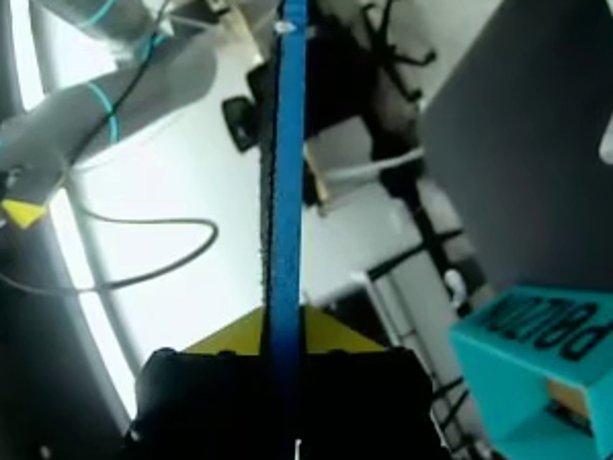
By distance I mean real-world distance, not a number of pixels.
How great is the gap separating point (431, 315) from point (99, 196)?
8.762 feet

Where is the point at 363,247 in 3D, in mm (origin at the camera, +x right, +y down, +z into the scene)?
(412, 131, 3115)

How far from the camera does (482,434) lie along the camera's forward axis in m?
2.828

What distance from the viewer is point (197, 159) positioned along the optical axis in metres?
3.112

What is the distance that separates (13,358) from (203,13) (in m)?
3.013

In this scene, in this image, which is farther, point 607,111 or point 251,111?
point 251,111

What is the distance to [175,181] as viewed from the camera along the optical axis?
3.105m

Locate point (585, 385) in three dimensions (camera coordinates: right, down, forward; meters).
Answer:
(0.269, 0.166, 0.343)

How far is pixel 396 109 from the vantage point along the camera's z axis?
2.727m

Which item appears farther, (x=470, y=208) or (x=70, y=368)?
(x=70, y=368)

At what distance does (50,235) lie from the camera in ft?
8.428

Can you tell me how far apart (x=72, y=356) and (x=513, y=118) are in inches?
124.59

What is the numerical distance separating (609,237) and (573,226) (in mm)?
70

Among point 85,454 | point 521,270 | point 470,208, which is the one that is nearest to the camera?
point 521,270

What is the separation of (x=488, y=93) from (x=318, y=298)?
2.596m

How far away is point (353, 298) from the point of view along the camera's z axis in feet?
8.872

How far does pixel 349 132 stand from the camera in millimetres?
3167

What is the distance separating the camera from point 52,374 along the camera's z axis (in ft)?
8.998

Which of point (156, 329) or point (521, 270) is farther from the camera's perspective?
point (156, 329)

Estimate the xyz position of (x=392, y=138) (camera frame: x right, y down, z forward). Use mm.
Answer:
(597, -615, 2894)

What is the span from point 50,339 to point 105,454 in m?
0.984

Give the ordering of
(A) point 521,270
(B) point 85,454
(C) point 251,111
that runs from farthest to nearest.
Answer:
(B) point 85,454, (C) point 251,111, (A) point 521,270

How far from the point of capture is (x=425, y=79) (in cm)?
220.8
